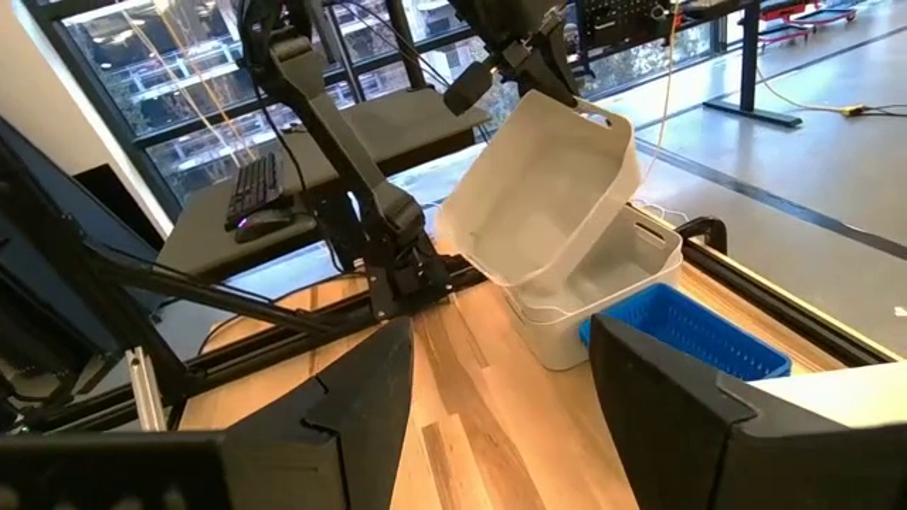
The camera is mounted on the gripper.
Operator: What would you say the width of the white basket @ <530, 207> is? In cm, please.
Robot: 22.7
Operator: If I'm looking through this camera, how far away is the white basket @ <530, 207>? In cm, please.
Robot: 56.3
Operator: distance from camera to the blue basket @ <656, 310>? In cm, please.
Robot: 51.0
